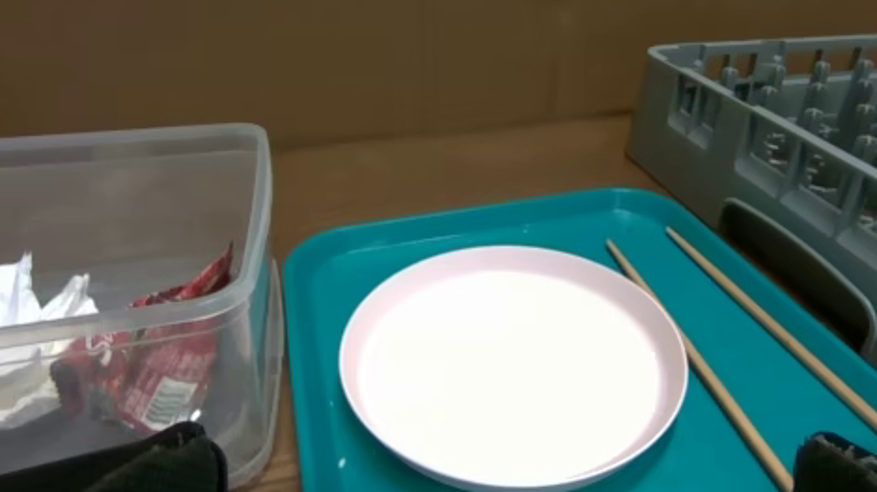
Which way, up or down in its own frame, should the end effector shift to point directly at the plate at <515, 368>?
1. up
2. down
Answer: 2. down
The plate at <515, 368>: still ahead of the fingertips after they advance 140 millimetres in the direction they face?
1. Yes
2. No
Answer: 1. Yes
